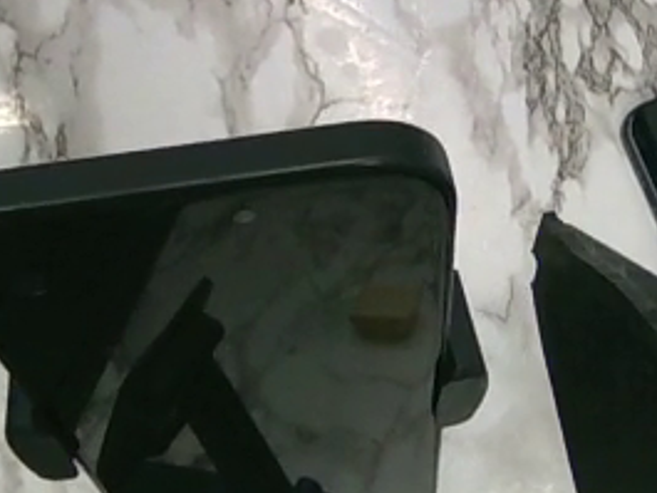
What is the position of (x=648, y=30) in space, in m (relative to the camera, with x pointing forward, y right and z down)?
(0.395, 0.131, -0.088)

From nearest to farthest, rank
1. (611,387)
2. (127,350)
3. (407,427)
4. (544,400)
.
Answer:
(611,387) → (127,350) → (407,427) → (544,400)

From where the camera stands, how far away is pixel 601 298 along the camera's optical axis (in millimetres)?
119

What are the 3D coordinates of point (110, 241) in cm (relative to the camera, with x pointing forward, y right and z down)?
(12.7, -2.8, -0.1)

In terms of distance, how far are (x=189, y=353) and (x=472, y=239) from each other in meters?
0.255

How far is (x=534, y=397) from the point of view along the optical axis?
1.271ft

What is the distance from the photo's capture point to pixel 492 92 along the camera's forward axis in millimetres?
395

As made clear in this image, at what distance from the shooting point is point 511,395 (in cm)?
38.8

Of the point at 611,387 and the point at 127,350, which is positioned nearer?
the point at 611,387

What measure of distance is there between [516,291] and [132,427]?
245 mm

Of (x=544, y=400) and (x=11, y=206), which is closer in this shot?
(x=11, y=206)

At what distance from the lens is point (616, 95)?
39.4 cm

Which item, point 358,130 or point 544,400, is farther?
point 544,400

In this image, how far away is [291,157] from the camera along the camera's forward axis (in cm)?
12.2

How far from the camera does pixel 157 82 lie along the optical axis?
40.0cm

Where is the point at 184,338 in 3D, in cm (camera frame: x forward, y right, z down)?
(14.6, -2.1, 1.3)

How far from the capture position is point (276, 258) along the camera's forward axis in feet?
0.435

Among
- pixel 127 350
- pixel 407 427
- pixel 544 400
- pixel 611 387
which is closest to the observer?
pixel 611 387

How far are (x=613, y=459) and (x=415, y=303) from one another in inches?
1.45

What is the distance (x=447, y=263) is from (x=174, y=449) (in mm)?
69

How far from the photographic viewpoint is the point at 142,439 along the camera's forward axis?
0.575 feet

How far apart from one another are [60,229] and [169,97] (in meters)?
0.284

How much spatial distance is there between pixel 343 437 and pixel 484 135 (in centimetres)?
23.7
